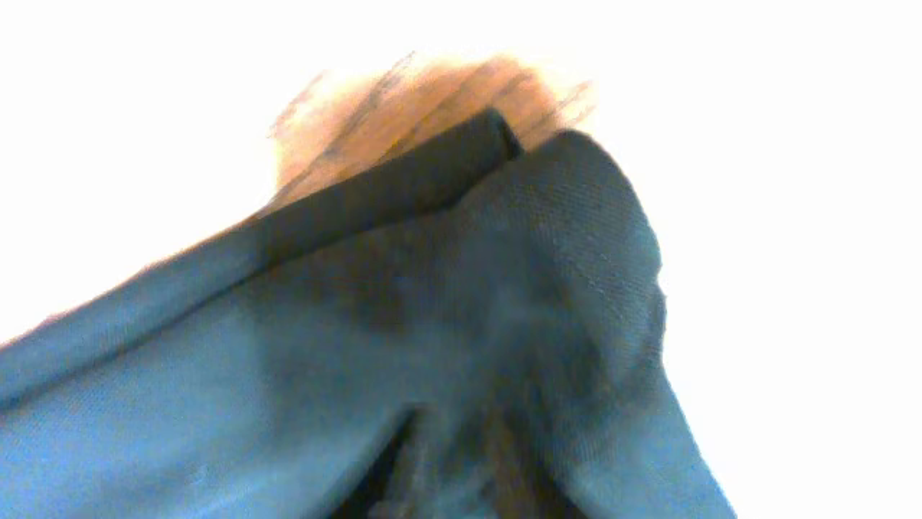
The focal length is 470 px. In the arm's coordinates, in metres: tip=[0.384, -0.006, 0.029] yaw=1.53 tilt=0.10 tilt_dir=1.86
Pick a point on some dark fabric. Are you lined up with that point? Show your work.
Dark fabric: at (440, 294)
Where the gripper would land: (446, 348)
Offset right in the picture ≈ -0.002 m
Offset up in the picture ≈ 0.015 m
Picture right, in the arm's axes = (cos(yaw), sin(yaw)) = (cos(1.53), sin(1.53)) = (0.041, 0.999)
Picture up, in the arm's axes = (-sin(yaw), cos(yaw)) = (-0.999, 0.041)
Move = offset right × picture right + offset up × picture up = -0.002 × (0.041, 0.999) + 0.015 × (-0.999, 0.041) = (-0.015, -0.001) m
New position = tip + move = (0.384, -0.006) + (-0.015, -0.001) = (0.369, -0.007) m
Distance to move = √((-0.015)² + (-0.001)²) = 0.015 m
Lined up (within 0.02 m)? 0.015 < 0.02, so yes
